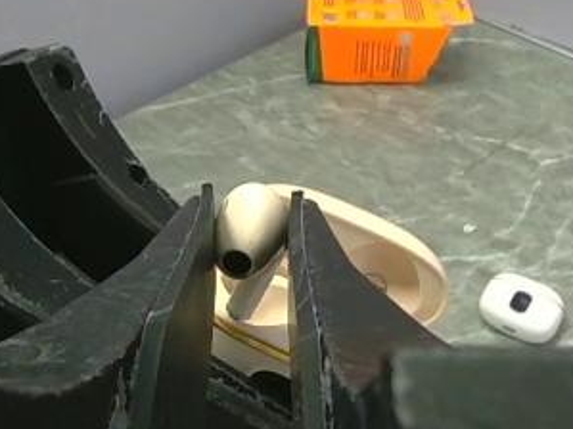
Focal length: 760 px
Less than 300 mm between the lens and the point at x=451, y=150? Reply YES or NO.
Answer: NO.
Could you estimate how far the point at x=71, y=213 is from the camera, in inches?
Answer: Roughly 7.5 in.
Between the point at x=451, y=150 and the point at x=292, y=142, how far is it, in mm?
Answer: Roughly 145 mm.
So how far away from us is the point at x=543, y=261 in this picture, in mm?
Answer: Roughly 581 mm.
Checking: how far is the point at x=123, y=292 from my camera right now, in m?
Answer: Roughly 0.099 m.
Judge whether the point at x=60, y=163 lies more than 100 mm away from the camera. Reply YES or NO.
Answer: YES.
